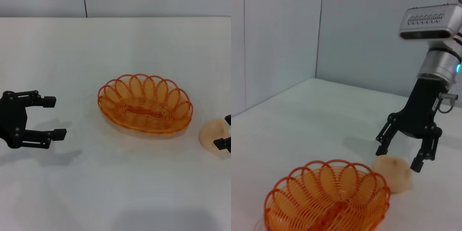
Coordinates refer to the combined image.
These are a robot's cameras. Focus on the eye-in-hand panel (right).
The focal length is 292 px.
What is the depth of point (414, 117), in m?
0.455
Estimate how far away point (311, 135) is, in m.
0.601
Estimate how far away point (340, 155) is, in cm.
54.0
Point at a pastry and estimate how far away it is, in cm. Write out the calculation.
Position in the image: (392, 175)
Endpoints: (380, 155), (409, 188)
Size in the image = √((409 − 380)² + (188 − 155)²) = 44 px
Physical size ≈ 6.8 cm
Depth = focal length × physical size / size in the image = 292 × 6.8 / 44 = 45.1 cm
